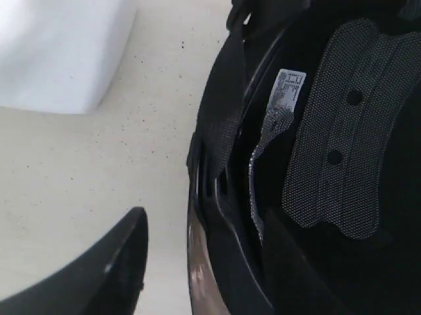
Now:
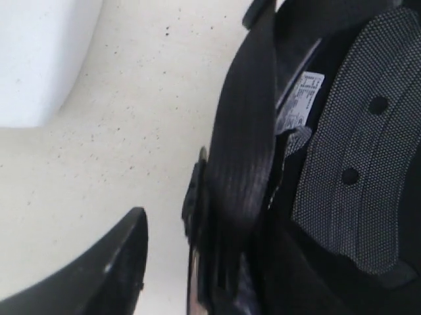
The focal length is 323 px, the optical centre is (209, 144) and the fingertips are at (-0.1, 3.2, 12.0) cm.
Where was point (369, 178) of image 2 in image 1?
[351, 159]
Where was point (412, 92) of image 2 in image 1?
[381, 86]
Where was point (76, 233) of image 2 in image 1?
[108, 204]
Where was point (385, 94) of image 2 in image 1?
[359, 88]
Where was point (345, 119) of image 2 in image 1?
[326, 109]
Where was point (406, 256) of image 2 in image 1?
[385, 224]
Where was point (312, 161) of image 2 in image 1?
[300, 144]
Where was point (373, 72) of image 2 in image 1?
[345, 70]
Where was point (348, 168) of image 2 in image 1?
[333, 151]
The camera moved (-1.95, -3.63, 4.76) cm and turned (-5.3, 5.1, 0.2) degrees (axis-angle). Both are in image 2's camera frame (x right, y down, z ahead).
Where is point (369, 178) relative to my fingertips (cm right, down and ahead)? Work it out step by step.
Match in image 1: (351, 159)
Lens distortion: small
With the camera's turn undone = (351, 159) rotated by (5.3, -5.1, -0.2) degrees = (318, 129)
Disparity in x = 318 - 369 = -51 px
Pixels from centre = 318 - 209 = 109 px
Depth = (focal length * move right - pixels from centre * move ahead) / disparity = (323 * (-1.95) - 109 * 4.76) / (-51) = (-629.85 - 518.84) / (-51) = -1148.69 / (-51) = 22.5 cm
Right of the camera = (x - centre x) * depth / focal length = (369 - 209) * 22.5 / 323 = 11.1 cm
Down from the camera = (y - centre y) * depth / focal length = (178 - 144) * 22.5 / 323 = 2.4 cm
Offset = (right, down, depth) - fingertips = (11.1, 2.4, 22.5) - (-0.1, 3.2, 12.0) = (11.2, -0.8, 10.5) cm
If I closed now, would that point be between the fingertips? no
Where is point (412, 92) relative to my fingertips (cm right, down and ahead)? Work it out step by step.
Match in image 1: (381, 86)
Lens distortion: small
With the camera's turn undone = (381, 86) rotated by (5.3, -5.1, -0.2) degrees = (349, 57)
Disparity in x = 349 - 412 = -63 px
Pixels from centre = 349 - 209 = 140 px
Depth = (focal length * move right - pixels from centre * move ahead) / disparity = (323 * (-1.95) - 140 * 4.76) / (-63) = (-629.85 - 666.4) / (-63) = -1296.25 / (-63) = 20.6 cm
Right of the camera ~ 12.7 cm
Down from the camera ~ -3.2 cm
Offset = (right, down, depth) - fingertips = (12.7, -3.2, 20.6) - (-0.1, 3.2, 12.0) = (12.8, -6.4, 8.6) cm
If I closed now, would that point be between the fingertips? no
